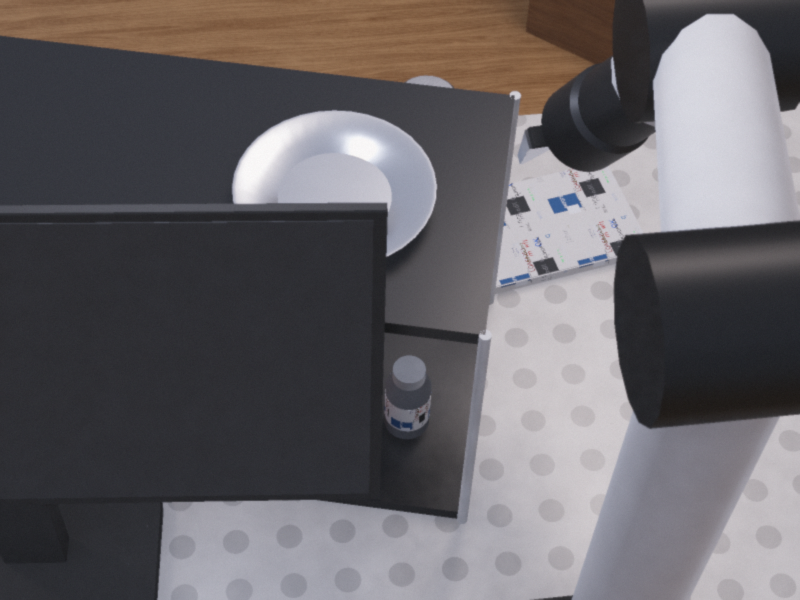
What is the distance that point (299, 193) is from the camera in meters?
1.21

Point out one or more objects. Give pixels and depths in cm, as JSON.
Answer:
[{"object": "plate", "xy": [341, 168], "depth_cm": 122.6}]

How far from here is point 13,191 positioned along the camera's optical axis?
120.8cm

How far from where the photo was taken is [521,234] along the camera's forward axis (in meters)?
1.57

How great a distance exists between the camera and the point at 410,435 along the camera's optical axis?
1412mm

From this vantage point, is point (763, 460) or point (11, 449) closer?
point (11, 449)

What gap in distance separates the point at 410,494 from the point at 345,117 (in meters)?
0.36

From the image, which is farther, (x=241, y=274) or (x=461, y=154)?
(x=461, y=154)

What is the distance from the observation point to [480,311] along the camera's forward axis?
1.15 metres

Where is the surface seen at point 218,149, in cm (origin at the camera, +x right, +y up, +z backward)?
(-15.0, 12.5, -124.0)

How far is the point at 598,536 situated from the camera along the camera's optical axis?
3.313 ft

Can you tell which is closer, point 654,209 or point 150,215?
point 150,215

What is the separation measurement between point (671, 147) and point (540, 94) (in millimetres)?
1940

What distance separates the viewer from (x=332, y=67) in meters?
2.84

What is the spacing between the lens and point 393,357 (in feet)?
4.83

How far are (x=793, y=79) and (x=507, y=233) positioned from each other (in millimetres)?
577

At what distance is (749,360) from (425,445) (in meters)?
0.69

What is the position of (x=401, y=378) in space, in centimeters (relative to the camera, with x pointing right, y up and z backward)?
(0.1, -7.1, -135.1)
